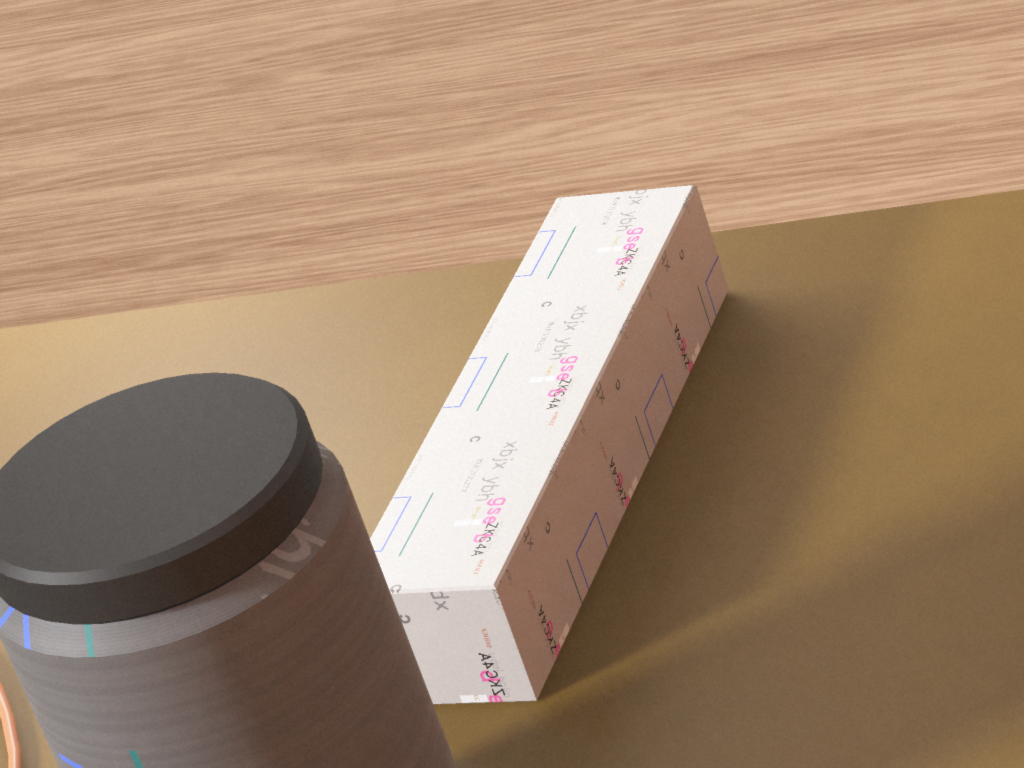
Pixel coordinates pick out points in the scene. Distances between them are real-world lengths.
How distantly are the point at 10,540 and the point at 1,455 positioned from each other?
0.346 m

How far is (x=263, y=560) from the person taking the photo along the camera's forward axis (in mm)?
857

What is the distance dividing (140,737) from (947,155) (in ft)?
5.697

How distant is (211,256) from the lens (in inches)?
107.60

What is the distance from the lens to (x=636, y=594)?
3.411 ft

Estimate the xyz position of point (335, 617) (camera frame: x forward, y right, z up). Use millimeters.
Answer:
(870, -41, -54)

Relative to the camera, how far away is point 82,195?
9.449ft

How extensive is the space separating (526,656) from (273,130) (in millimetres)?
1900

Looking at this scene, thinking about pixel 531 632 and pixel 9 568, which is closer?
pixel 9 568

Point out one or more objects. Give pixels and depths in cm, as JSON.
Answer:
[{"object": "box", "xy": [547, 439], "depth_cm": 104.4}]

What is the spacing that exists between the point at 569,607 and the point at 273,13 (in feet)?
6.785

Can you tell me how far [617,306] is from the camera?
3.590 ft

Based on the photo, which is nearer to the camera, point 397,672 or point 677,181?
point 397,672

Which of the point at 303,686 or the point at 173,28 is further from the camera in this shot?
the point at 173,28

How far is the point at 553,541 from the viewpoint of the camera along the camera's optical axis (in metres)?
1.027

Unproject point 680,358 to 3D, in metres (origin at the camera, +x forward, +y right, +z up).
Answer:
(1.121, 0.050, 0.008)

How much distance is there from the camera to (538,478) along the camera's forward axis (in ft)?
3.375

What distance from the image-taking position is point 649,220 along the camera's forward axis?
113.2 cm
